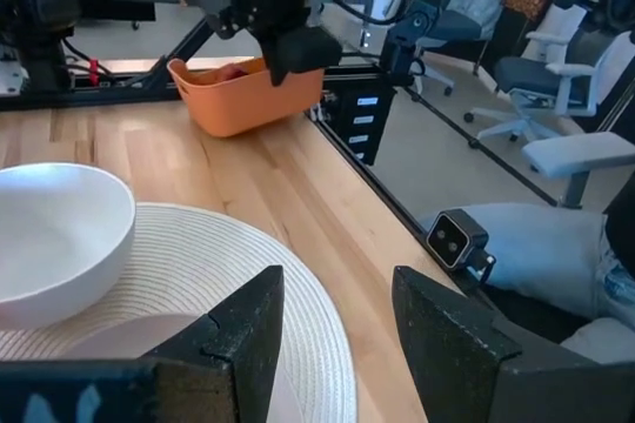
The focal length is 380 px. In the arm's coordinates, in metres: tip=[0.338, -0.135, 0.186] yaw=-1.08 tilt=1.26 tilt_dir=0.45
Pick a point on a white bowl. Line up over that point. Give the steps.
White bowl: at (31, 225)
Spot straight below the gripper: below the image
Offset right in the image: about -0.236 m
Offset up in the image: about 0.184 m
Image right, in the arm's axes = (cos(yaw), sin(yaw)) = (cos(-1.08), sin(-1.08)) = (0.471, -0.882)
Image up, in the arm's axes = (-sin(yaw), cos(yaw)) = (0.882, 0.471)
Move = offset right * image right + offset up * image up = -0.236 * (0.471, -0.882) + 0.184 * (0.882, 0.471) = (0.051, 0.295) m
Target = tip + move = (0.338, -0.135) + (0.051, 0.295) = (0.389, 0.160) m
Length of the move = sqrt(0.051^2 + 0.295^2) = 0.299 m
Lined up before the move (within 0.02 m)? 0.299 >= 0.02, so no
